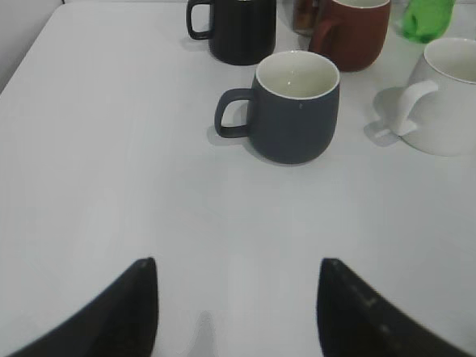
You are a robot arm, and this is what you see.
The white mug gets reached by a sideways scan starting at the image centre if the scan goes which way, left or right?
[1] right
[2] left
1
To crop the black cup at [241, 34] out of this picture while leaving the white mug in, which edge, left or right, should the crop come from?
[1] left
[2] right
1
